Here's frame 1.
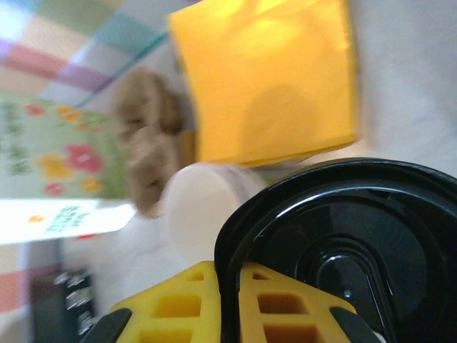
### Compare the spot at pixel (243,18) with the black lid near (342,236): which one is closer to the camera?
black lid near (342,236)

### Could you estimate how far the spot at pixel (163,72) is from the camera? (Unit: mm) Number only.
486

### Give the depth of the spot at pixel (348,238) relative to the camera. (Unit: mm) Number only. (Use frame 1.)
98

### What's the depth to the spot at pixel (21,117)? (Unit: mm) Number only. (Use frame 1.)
415

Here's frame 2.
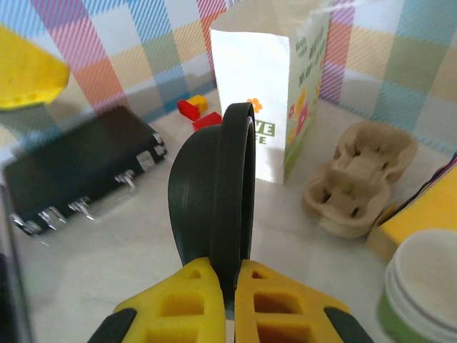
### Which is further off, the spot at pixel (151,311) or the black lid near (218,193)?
black lid near (218,193)

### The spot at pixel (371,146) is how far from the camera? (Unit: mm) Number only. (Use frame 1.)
276

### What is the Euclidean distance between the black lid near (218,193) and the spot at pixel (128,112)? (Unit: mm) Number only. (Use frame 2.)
616

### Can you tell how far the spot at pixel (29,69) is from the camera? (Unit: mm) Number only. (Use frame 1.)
547

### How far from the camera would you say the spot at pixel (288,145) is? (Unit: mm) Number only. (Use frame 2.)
458

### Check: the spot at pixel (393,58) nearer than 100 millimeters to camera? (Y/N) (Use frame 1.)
N.

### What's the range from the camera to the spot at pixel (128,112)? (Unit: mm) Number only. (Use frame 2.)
641

